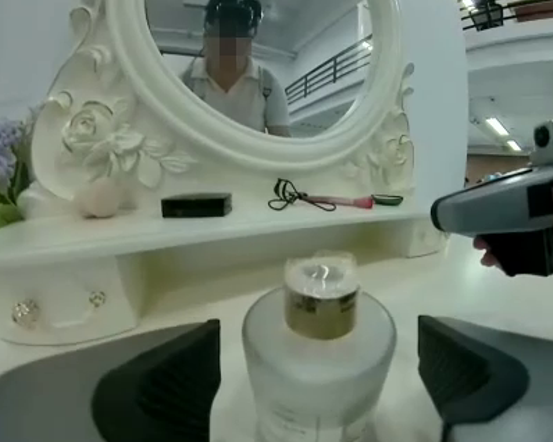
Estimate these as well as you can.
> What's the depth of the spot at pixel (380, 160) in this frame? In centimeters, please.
37.4 centimeters, roughly.
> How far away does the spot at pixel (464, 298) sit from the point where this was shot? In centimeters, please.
About 19.0 centimeters from the camera.
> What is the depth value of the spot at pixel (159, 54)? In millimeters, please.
Its depth is about 210 millimeters.
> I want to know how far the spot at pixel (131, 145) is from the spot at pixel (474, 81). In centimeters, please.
Around 365.4 centimeters, point to point.
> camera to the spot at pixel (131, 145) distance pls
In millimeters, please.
226 millimeters, roughly.
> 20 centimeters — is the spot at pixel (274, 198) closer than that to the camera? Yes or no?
No
